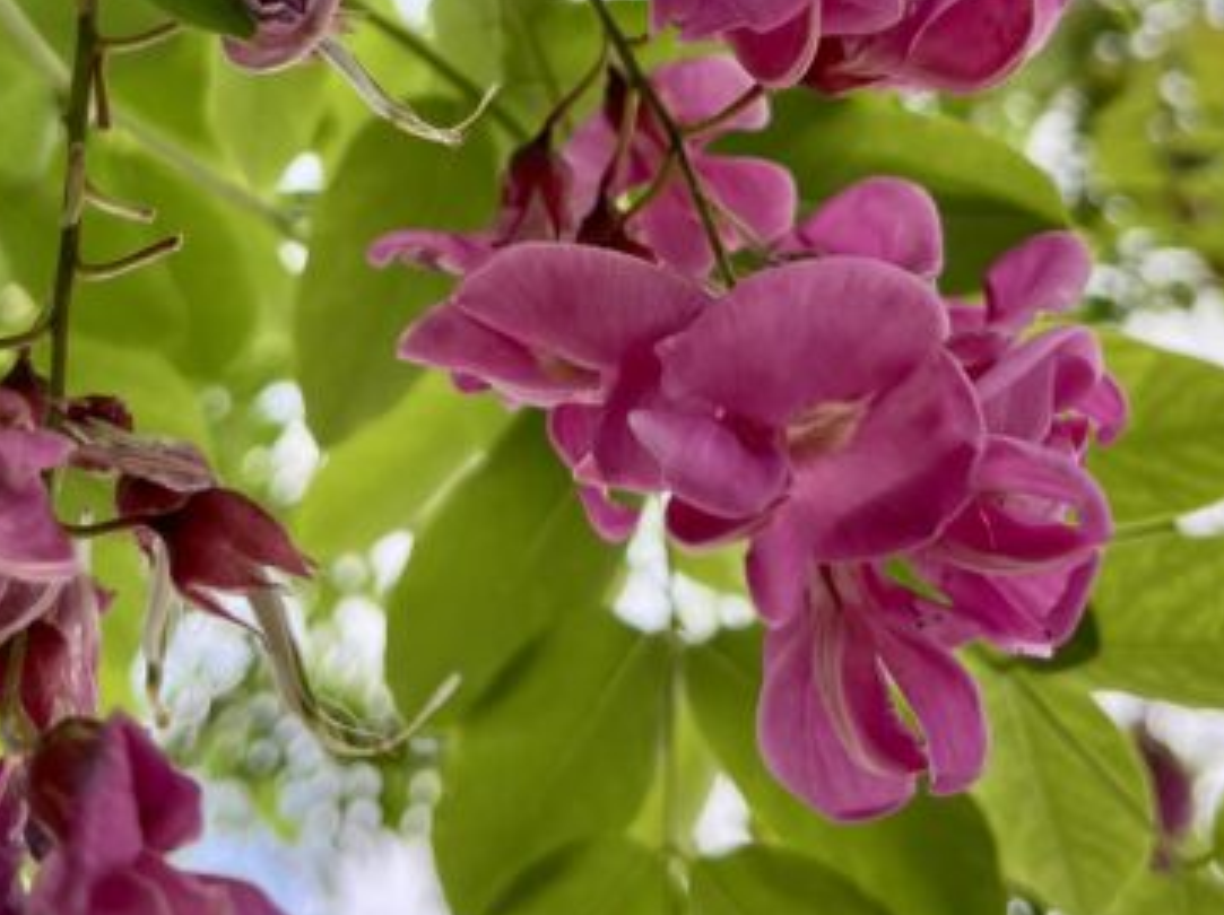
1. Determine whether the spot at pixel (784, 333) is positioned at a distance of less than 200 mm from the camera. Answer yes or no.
no
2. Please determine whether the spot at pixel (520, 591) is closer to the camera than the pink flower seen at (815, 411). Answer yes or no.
no
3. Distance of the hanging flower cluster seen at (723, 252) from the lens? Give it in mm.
307 mm
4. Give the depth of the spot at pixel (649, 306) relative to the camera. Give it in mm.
296 mm
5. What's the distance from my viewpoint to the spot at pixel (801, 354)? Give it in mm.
286 mm
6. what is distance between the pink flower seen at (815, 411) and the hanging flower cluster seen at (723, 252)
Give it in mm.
23 mm
